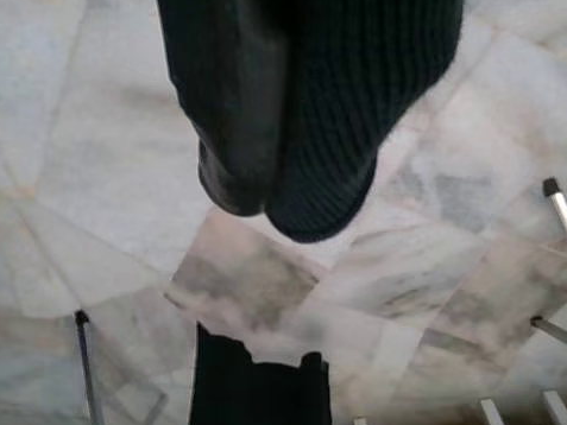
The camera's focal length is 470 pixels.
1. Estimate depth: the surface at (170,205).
90.7 centimeters.
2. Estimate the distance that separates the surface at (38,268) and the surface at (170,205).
33.6 centimeters.
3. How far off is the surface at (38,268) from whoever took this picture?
97.8 centimeters.
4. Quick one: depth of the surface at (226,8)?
6.4 centimeters.
